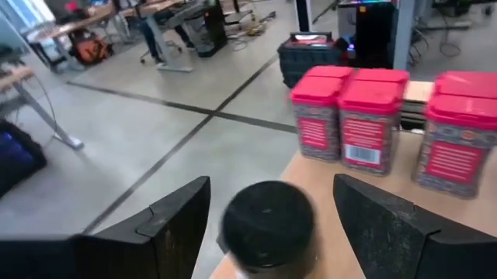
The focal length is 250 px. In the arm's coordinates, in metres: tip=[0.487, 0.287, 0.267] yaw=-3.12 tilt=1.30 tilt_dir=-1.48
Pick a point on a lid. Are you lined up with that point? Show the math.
Lid: at (267, 225)
Spot straight below the gripper: (280, 208)
Error right in the image ~ -0.006 m
Error up in the image ~ -0.009 m
Image right, in the arm's axes = (cos(yaw), sin(yaw)) = (cos(-3.12), sin(-3.12)) = (-1.000, -0.022)
Image up, in the arm's axes = (-sin(yaw), cos(yaw)) = (0.022, -1.000)
Move = error right * image right + error up * image up = -0.006 * (-1.000, -0.022) + (-0.009) * (0.022, -1.000) = (0.006, 0.009) m
Target = tip + move = (0.487, 0.287) + (0.006, 0.009) = (0.493, 0.296) m
Distance to move = sqrt(0.006**2 + 0.009**2) = 0.011 m
Lined up (within 0.02 m)? 0.011 < 0.02, so yes
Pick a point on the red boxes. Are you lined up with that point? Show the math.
Red boxes: at (365, 116)
Spot straight below the gripper: (280, 208)
Error right in the image ~ 0.078 m
Error up in the image ~ 0.107 m
Image right, in the arm's axes = (cos(yaw), sin(yaw)) = (cos(-3.12), sin(-3.12)) = (-1.000, -0.022)
Image up, in the arm's axes = (-sin(yaw), cos(yaw)) = (0.022, -1.000)
Move = error right * image right + error up * image up = 0.078 * (-1.000, -0.022) + 0.107 * (0.022, -1.000) = (-0.076, -0.109) m
Target = tip + move = (0.487, 0.287) + (-0.076, -0.109) = (0.411, 0.178) m
Distance to move = sqrt((-0.076)**2 + (-0.109)**2) = 0.133 m
Lined up (within 0.02 m)? 0.133 >= 0.02, so no
